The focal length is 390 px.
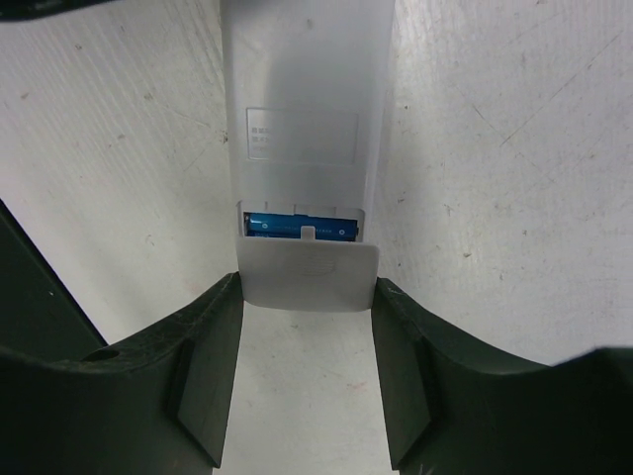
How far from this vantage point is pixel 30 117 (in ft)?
0.515

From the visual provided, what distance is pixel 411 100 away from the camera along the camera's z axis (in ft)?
0.464

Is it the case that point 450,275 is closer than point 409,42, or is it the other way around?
point 409,42

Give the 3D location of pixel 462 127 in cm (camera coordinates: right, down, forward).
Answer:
(5.5, -4.1, 14.4)

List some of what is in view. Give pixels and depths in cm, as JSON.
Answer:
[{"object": "blue batteries", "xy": [298, 224], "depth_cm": 15.2}, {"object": "white battery cover", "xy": [309, 272], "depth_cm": 13.8}, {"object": "remote control", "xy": [308, 110], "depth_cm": 13.0}]

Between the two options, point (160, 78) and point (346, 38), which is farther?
point (160, 78)

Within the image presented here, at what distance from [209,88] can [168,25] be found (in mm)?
24

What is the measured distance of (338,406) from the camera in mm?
222

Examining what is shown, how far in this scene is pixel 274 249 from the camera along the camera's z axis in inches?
5.40

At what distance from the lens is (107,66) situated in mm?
145

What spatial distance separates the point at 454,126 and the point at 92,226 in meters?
0.163

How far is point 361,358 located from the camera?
203mm

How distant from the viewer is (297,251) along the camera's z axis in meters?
0.136

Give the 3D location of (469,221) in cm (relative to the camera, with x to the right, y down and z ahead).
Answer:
(6.4, -0.6, 16.2)

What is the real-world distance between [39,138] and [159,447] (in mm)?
149

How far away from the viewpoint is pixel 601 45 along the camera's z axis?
128 millimetres

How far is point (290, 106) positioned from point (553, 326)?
158 mm
